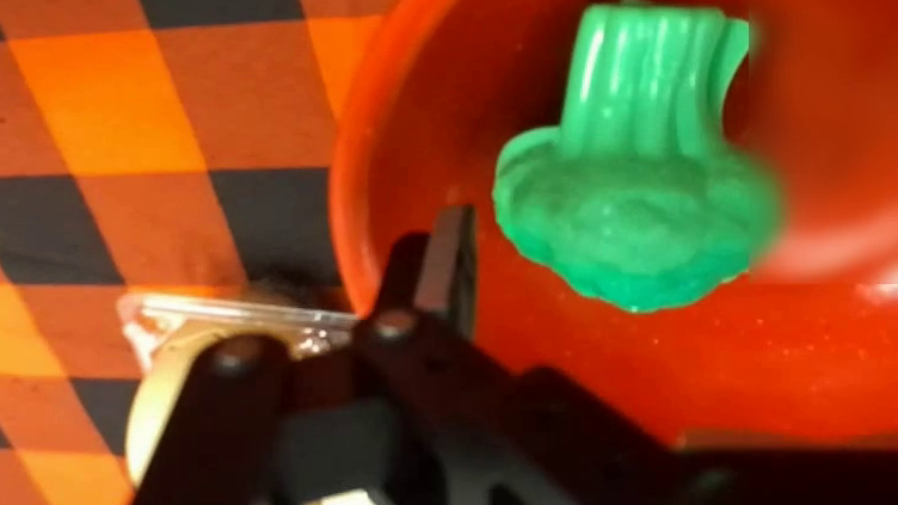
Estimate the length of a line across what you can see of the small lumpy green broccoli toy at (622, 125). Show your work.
True size ~ 5.8 cm
Opposite edges: (602, 5), (655, 310)
Size in the image = sqrt((655 - 602)**2 + (310 - 5)**2) = 310 px
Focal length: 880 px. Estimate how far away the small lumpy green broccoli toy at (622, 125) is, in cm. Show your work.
Distance from the camera = focal length * true size / size in the image = 880 * 5.8 / 310 = 16.5 cm
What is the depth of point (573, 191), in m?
0.157
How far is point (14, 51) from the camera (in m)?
0.217
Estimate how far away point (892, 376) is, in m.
0.196
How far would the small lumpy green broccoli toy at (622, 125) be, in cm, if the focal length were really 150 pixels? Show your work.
Distance from the camera = focal length * true size / size in the image = 150 * 5.8 / 310 = 2.8 cm
